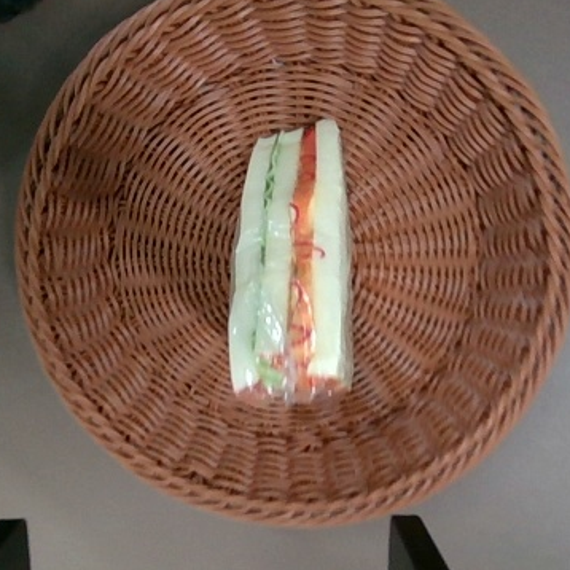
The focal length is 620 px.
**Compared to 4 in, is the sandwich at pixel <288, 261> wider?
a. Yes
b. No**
b.

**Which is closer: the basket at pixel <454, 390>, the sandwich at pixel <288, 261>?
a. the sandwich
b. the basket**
a.

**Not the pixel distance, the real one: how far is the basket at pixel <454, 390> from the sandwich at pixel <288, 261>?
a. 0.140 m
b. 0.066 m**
a.

